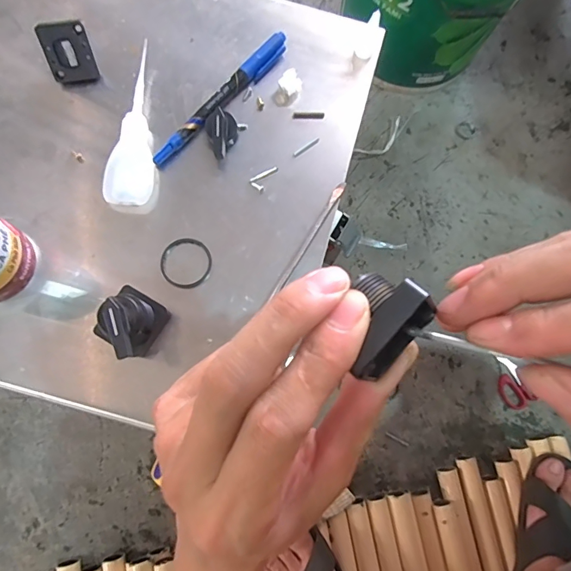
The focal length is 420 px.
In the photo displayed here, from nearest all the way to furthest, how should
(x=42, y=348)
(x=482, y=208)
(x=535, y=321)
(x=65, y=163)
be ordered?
(x=535, y=321), (x=42, y=348), (x=65, y=163), (x=482, y=208)

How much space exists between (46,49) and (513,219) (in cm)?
69.8

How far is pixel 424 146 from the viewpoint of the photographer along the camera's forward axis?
0.734m

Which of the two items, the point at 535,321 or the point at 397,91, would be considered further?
the point at 397,91

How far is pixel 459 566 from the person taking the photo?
558 millimetres

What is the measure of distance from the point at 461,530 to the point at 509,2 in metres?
0.735

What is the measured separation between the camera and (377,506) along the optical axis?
0.554 metres

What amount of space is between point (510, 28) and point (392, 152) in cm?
37.8

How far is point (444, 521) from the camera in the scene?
565mm

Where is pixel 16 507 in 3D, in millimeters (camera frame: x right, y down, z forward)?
(-367, 303, 570)

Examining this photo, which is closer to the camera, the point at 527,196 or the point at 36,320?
the point at 36,320

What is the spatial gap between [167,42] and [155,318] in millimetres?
218

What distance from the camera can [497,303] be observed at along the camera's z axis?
0.136 m

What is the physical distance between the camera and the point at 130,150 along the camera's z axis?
0.291 metres

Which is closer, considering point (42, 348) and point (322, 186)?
point (42, 348)

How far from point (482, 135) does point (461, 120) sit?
47mm

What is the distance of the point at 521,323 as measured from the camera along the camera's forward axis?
0.127 metres

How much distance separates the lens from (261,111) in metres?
0.317

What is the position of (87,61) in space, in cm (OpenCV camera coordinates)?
(-14.3, -16.2, 30.3)

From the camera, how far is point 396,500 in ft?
1.833

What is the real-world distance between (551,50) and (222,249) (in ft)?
2.842

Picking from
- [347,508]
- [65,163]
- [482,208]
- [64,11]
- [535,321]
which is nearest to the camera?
[535,321]

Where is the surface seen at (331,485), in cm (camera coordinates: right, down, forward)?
(1.8, 7.9, 16.6)
